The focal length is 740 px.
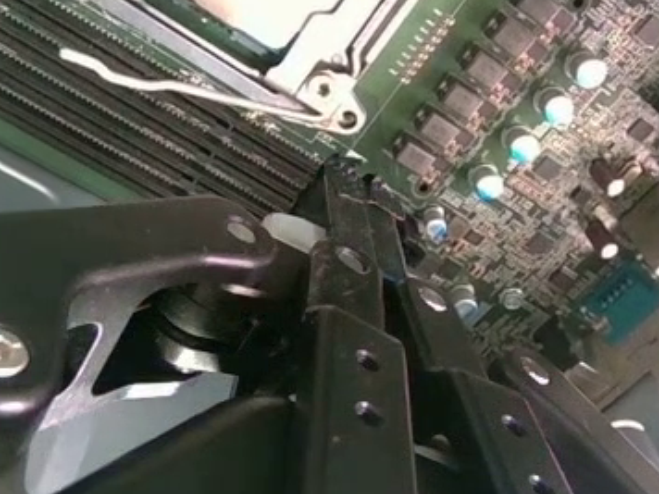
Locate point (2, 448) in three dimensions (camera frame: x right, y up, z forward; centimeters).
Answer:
(-3.0, -1.9, 6.6)

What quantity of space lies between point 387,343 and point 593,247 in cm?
15.2

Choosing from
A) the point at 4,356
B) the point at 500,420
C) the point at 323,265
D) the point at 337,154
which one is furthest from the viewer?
the point at 337,154

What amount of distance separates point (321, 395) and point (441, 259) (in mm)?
160

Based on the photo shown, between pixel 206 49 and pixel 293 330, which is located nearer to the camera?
pixel 293 330

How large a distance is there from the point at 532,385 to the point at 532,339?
0.148 metres

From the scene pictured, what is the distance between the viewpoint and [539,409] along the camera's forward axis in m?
0.109

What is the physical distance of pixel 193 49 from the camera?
0.197 m

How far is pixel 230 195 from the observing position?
8.72 inches

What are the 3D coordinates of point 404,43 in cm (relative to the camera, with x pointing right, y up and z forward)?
(2.0, 5.5, 20.0)

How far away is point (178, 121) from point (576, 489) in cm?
14.8

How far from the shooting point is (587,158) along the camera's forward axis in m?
0.220

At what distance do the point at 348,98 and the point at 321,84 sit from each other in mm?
10

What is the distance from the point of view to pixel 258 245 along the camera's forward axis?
0.358 feet

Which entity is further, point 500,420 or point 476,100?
point 476,100

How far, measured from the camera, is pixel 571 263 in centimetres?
24.0

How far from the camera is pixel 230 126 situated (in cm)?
21.0

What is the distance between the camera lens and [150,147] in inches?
8.34

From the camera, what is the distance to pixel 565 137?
217 millimetres

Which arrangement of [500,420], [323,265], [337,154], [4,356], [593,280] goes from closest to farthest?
[4,356] < [500,420] < [323,265] < [337,154] < [593,280]

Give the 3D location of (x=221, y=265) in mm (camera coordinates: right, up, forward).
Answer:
(-15, -3, 101)

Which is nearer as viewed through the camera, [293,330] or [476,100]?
[293,330]
